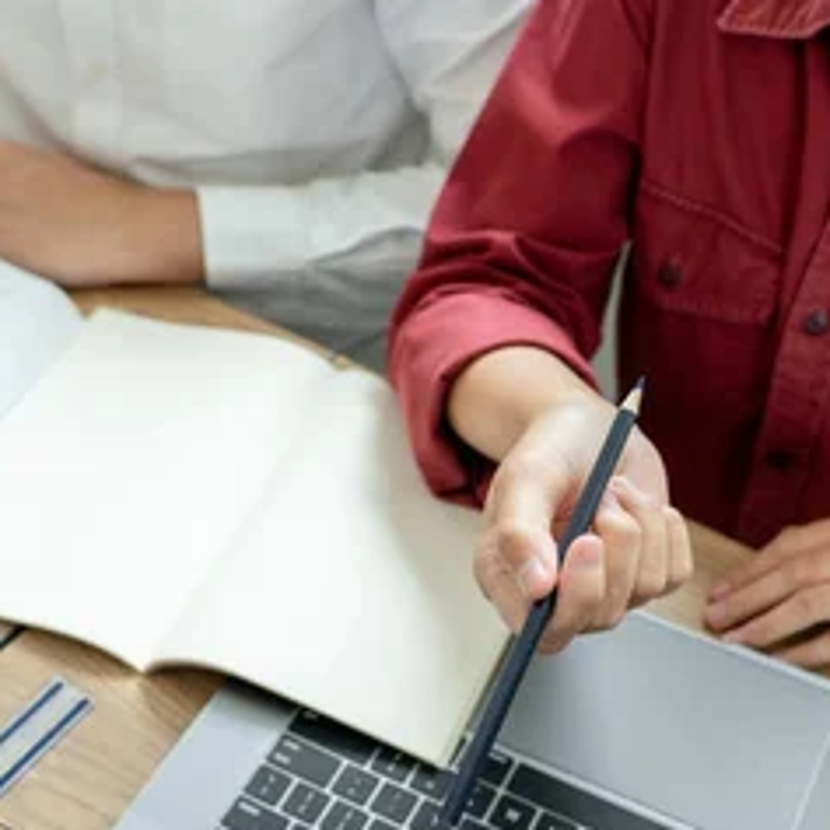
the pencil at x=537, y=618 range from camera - 51.5 cm
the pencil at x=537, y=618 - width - 0.6 cm
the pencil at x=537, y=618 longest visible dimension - 15.5 cm
